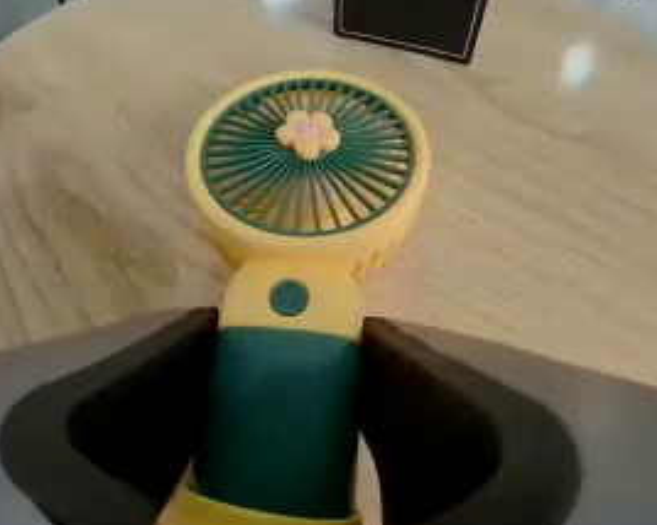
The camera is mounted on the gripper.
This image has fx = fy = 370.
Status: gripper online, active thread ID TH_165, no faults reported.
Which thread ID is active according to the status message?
The active thread ID is TH_165.
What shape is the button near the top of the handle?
The button is round.
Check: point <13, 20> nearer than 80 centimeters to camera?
no
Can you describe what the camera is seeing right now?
A yellow and green handheld fan lies on a light wood-grain surface, with its handle between two dark gripper fingers. Behind it, part of a black object with a thin pale border line is visible at the top of the view.
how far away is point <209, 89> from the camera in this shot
about 17.9 centimeters
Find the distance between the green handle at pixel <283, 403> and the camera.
about 9.3 centimeters
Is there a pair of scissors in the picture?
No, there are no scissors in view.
